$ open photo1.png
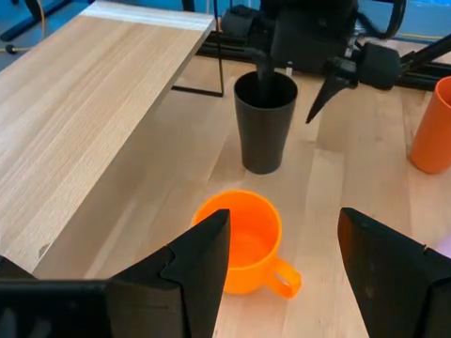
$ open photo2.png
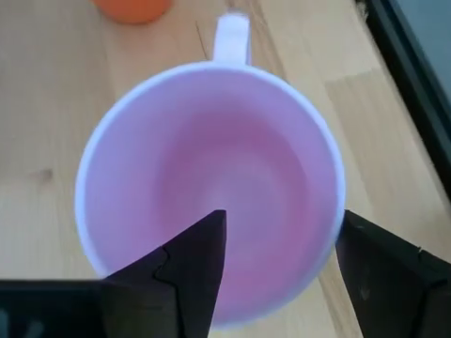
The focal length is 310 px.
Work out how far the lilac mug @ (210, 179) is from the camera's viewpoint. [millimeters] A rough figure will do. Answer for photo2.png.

~154 mm

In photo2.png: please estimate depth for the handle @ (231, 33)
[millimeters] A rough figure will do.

~127 mm

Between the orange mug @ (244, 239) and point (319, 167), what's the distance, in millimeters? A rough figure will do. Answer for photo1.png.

~170 mm

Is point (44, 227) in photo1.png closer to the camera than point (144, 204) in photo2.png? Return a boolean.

false

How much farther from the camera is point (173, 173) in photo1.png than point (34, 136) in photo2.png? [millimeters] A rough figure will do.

246 mm

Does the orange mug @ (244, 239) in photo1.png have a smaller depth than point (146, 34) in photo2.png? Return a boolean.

false

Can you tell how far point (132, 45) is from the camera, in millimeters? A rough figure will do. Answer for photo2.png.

~236 mm

